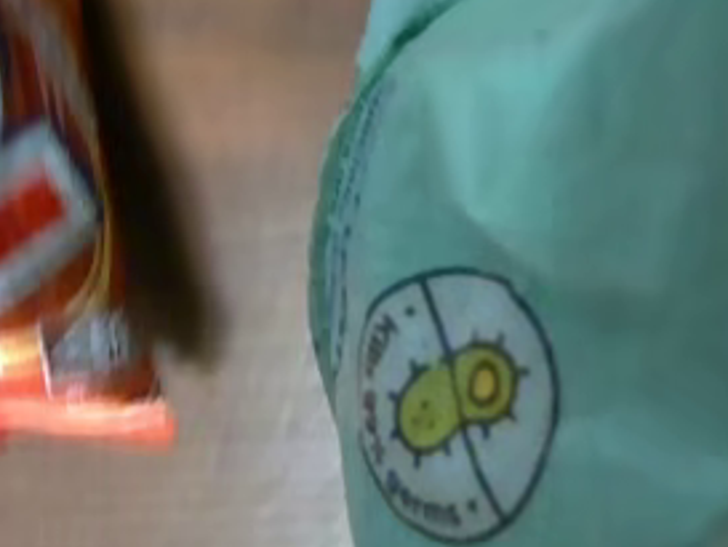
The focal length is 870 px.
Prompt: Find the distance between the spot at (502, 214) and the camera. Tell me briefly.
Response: 6 centimetres or so.

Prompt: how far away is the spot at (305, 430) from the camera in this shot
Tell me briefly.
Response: Around 13 centimetres.

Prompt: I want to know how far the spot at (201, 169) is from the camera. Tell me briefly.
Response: 12 centimetres or so.

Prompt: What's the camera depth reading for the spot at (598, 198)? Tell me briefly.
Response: I'd say 6 centimetres.

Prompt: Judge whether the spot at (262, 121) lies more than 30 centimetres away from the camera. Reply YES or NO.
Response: NO.

